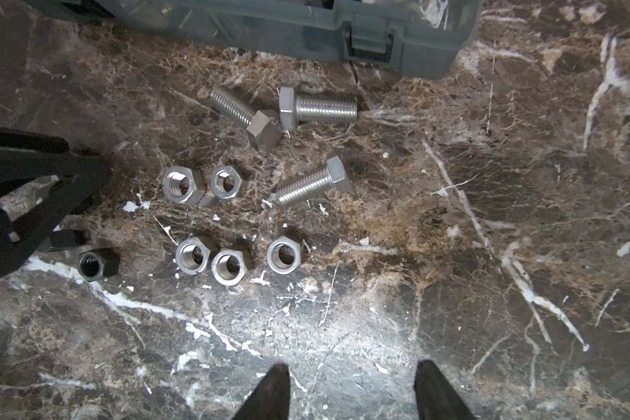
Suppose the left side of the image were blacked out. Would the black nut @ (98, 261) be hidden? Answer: Yes
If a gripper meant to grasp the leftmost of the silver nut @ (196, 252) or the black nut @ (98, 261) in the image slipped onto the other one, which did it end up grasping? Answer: The silver nut
